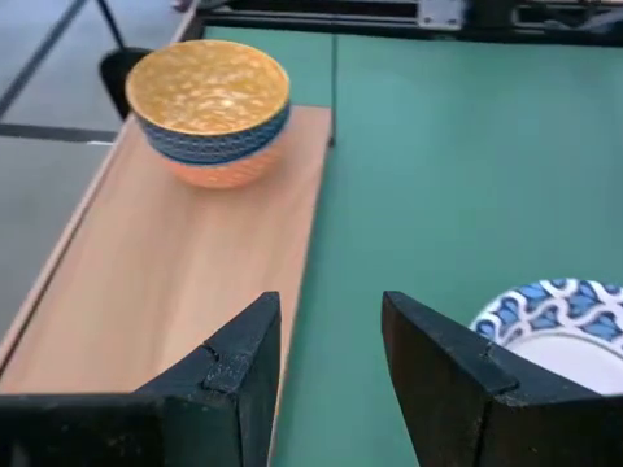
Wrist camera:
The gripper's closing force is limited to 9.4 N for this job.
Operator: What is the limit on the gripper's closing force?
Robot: The gripper's closing force is limited to 9.4 N.
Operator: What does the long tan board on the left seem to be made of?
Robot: It seems to be made of wood or a wood-look material.
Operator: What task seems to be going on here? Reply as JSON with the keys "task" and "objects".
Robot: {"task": "handling or arranging tableware with a gripper", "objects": ["bowls", "plate"]}
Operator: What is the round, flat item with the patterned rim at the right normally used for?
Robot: Serving or eating food
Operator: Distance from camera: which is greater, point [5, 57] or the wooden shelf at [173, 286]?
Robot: point [5, 57]
